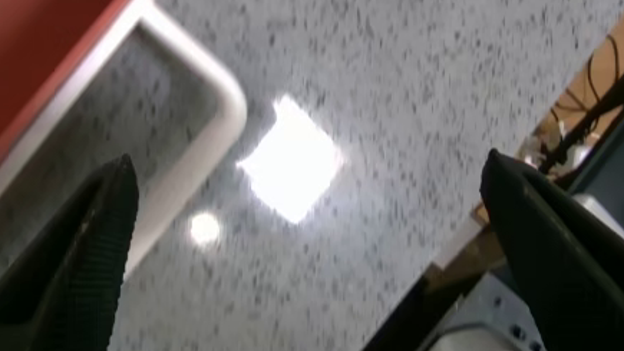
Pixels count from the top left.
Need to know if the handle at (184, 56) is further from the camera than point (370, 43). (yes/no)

no

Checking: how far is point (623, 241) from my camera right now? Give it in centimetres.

9.3 centimetres

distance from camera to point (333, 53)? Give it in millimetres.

205 millimetres

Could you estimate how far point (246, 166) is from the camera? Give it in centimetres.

20.1 centimetres

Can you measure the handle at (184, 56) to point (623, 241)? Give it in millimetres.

125 millimetres

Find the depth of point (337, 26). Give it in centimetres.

20.4 centimetres

